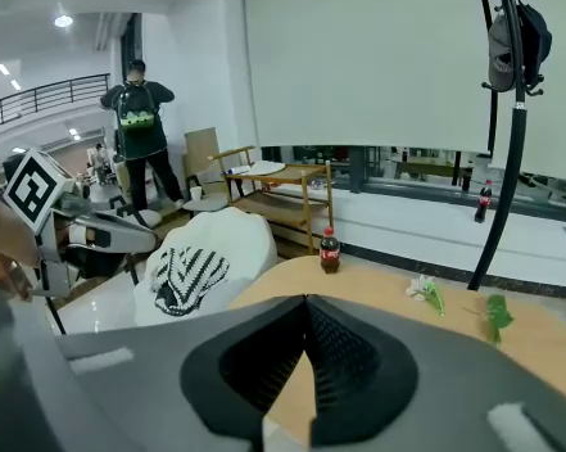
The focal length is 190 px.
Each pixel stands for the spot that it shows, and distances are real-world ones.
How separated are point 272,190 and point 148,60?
2987 millimetres

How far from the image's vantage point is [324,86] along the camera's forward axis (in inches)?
41.82

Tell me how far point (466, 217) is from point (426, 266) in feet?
1.235

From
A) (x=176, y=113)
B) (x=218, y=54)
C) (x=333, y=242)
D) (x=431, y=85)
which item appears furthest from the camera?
(x=176, y=113)

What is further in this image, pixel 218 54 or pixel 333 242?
pixel 218 54

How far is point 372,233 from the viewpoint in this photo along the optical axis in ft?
3.758

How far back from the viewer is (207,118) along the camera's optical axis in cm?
168.6

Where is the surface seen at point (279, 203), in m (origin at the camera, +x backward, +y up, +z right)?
(-1.256, 0.145, -0.027)

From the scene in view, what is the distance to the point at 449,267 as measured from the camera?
0.902 meters

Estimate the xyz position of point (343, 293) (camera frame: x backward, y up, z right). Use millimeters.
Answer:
(-540, -199, 170)

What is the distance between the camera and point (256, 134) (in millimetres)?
1622

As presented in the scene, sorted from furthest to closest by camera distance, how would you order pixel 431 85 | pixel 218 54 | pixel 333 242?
pixel 218 54
pixel 431 85
pixel 333 242

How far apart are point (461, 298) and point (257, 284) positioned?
0.612 m

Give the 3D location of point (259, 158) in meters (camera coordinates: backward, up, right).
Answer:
(-1.737, 0.619, -0.223)

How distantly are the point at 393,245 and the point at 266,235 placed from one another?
0.771 m

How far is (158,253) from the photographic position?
116.6 centimetres

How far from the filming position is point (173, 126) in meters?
2.166

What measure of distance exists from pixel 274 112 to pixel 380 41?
0.936 metres

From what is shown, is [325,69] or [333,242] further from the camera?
[325,69]

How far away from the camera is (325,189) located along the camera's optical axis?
1463 mm

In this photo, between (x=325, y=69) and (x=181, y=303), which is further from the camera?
(x=325, y=69)

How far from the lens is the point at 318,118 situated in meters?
1.201

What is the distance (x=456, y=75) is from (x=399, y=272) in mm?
1194
